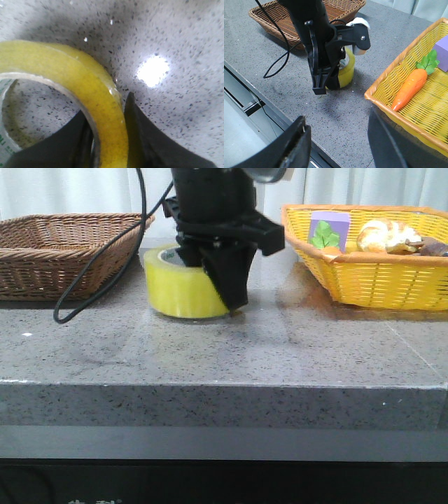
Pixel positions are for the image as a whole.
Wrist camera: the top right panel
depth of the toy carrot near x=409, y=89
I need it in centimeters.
Roughly 37.5 cm from the viewpoint.

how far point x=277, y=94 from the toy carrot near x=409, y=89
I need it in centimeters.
approx 29.8 cm

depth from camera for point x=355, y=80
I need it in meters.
I'd say 0.440 m.

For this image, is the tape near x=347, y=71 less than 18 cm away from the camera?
Nope

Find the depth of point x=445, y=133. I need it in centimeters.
Roughly 34.0 cm.

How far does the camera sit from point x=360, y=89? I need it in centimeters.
The camera is 42.1 cm from point x=360, y=89.

